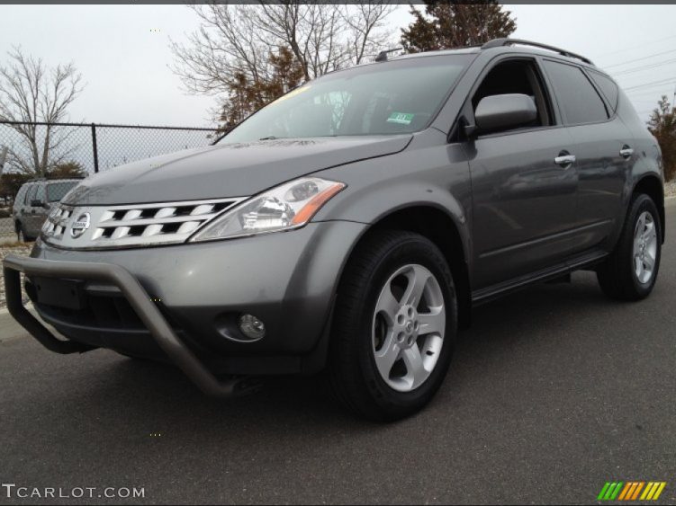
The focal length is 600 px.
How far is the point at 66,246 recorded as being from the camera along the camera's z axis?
242 cm

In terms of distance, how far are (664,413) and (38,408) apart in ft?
9.44

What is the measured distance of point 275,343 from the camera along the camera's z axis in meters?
2.16

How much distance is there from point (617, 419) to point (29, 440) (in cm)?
250

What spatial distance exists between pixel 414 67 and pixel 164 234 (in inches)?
75.6

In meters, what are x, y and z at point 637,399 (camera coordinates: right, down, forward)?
(1.35, 0.66, 2.74)

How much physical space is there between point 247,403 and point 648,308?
3.05 m

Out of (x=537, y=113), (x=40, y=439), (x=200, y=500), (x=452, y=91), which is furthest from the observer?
(x=537, y=113)

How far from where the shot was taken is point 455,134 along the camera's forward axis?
9.69 ft

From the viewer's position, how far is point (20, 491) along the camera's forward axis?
84.6 inches

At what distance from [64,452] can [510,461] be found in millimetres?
1757

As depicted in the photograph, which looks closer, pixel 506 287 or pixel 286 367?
pixel 286 367

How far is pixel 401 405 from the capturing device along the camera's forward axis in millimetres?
2500

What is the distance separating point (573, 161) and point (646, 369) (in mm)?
1280

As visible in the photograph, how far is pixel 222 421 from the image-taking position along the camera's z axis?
2.63 metres

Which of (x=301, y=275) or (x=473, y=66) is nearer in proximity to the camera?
(x=301, y=275)

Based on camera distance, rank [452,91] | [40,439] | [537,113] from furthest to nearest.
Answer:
1. [537,113]
2. [452,91]
3. [40,439]

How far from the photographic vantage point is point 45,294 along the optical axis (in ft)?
7.95

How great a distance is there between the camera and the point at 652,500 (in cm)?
195

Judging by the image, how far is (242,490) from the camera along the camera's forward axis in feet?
6.82

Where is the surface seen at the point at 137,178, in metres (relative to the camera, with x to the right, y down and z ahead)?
(-0.82, -0.31, 2.47)

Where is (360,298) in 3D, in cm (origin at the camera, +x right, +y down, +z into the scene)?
(9, 17, 230)

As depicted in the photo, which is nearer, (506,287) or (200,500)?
(200,500)
